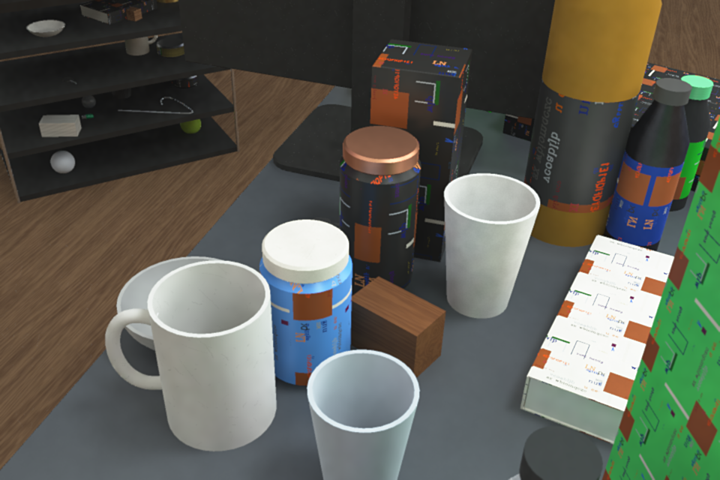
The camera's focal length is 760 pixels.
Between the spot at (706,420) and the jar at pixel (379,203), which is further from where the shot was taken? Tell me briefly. The jar at pixel (379,203), by depth.
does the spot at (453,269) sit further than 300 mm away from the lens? yep
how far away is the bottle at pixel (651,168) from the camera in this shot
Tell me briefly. Somewhere near 685 mm.
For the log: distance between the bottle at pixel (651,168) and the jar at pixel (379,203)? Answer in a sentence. I'd say 257 mm.
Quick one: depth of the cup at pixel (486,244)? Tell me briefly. 606 mm.
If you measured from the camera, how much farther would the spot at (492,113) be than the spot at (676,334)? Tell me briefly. Something like 633 mm.
